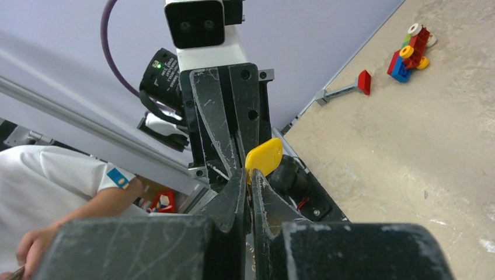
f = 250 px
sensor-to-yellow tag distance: 157 millimetres
